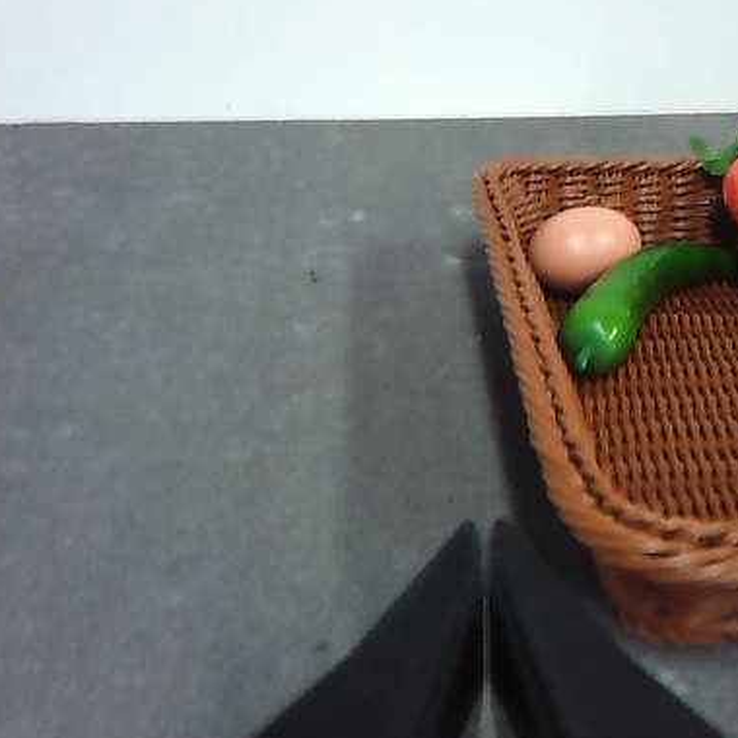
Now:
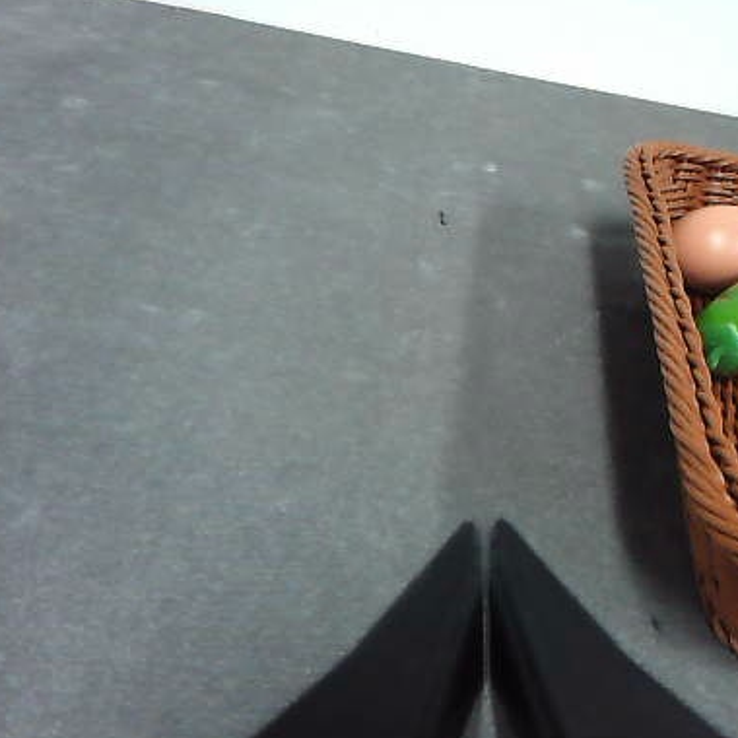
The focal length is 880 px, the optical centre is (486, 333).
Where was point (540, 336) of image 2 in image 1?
[423, 372]
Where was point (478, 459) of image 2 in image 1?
[372, 508]
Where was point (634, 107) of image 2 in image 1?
[494, 128]
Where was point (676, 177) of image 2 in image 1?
[527, 190]
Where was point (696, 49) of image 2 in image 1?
[540, 61]
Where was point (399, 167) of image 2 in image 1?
[265, 236]
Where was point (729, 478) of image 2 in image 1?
[587, 478]
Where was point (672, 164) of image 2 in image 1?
[521, 178]
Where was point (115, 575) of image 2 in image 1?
[7, 714]
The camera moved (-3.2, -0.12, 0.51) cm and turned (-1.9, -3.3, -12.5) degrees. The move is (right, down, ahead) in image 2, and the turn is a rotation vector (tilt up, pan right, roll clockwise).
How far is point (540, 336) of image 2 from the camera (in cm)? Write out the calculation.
In image 1: (423, 372)
Lens distortion: small
Without the rotation = (423, 372) rotated by (1.9, 3.3, 12.5) degrees = (470, 334)
Disparity in x = 470 - 540 = -70 px
Pixels from centre = 470 - 486 = -16 px
Depth = (focal length · move right - pixels from centre · move ahead) / disparity = (880 · (-3.2) - (-16) · 0.51) / (-70) = (-2816 - (-8.16)) / (-70) = -2807.84 / (-70) = 40.1 cm
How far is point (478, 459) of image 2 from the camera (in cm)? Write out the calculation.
In image 1: (372, 508)
Lens distortion: small
Without the rotation = (372, 508) rotated by (1.9, 3.3, 12.5) degrees = (392, 454)
Disparity in x = 392 - 478 = -86 px
Pixels from centre = 392 - 486 = -94 px
Depth = (focal length · move right - pixels from centre · move ahead) / disparity = (880 · (-3.2) - (-94) · 0.51) / (-86) = (-2816 - (-47.94)) / (-86) = -2768.06 / (-86) = 32.2 cm
